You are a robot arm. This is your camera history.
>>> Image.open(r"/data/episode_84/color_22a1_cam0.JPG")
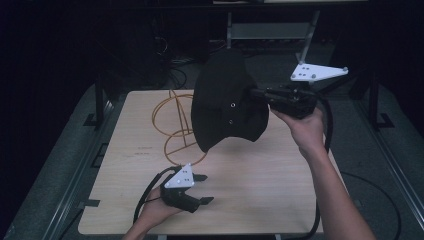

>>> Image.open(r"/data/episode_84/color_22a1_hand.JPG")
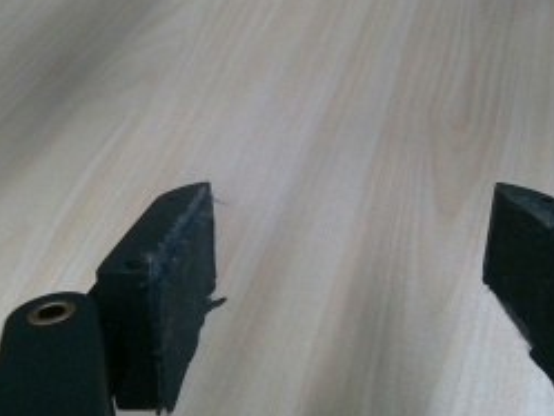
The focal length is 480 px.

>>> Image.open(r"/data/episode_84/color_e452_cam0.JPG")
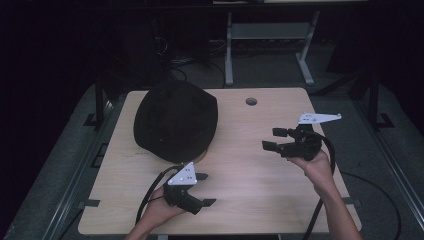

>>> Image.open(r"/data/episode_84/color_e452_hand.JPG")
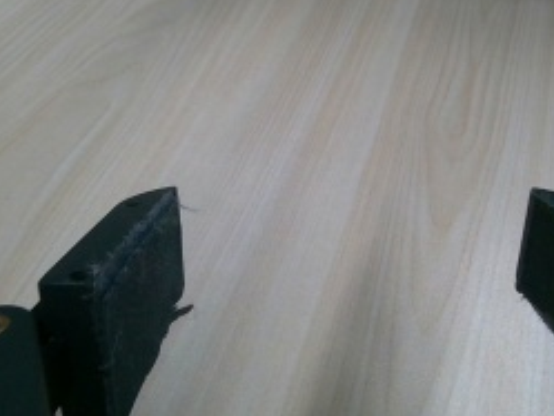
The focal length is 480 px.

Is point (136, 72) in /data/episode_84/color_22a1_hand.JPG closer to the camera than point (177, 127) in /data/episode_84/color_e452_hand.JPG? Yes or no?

No

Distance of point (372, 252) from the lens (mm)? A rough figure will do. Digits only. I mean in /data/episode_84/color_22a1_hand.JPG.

193

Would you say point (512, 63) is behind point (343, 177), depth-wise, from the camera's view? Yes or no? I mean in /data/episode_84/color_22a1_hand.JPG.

Yes

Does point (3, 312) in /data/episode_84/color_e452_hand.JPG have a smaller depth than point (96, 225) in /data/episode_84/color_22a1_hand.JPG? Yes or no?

Yes

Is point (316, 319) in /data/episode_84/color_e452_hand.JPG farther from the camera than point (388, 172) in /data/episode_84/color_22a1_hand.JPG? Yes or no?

No

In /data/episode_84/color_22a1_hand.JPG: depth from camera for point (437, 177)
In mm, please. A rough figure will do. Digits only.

211

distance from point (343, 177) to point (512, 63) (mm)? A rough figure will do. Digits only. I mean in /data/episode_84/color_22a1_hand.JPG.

121

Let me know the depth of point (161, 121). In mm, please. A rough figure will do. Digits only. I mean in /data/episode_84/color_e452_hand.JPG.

228

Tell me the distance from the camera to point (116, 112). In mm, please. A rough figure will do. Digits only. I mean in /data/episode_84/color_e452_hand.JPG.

232

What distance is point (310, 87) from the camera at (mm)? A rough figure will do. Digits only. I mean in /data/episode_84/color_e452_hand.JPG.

239

